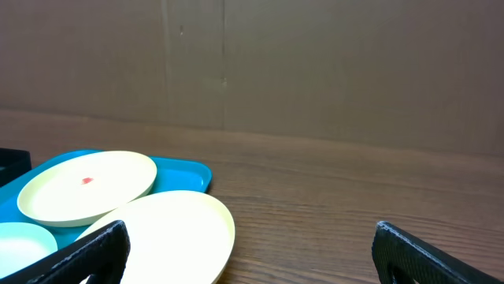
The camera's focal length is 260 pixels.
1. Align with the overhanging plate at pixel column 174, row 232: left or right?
left
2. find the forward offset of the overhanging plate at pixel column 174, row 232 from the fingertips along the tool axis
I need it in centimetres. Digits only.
17.7
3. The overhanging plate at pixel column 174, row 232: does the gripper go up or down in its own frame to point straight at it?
down
